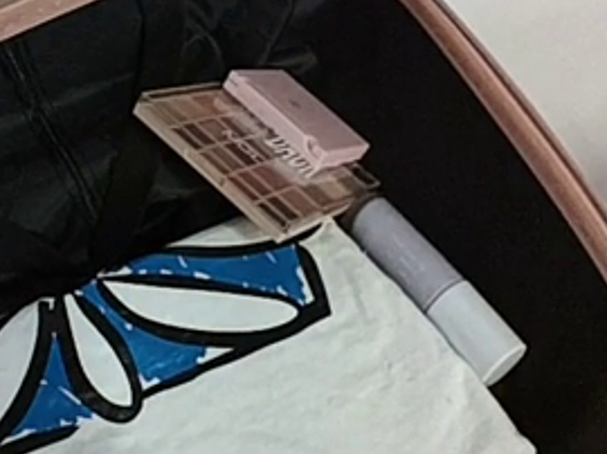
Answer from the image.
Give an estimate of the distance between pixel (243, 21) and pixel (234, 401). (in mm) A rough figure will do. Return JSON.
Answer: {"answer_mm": 207}
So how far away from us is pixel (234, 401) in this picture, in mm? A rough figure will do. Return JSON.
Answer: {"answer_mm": 352}
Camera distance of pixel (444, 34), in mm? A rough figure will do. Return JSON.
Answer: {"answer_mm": 359}
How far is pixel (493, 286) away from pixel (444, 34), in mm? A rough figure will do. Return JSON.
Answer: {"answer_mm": 125}
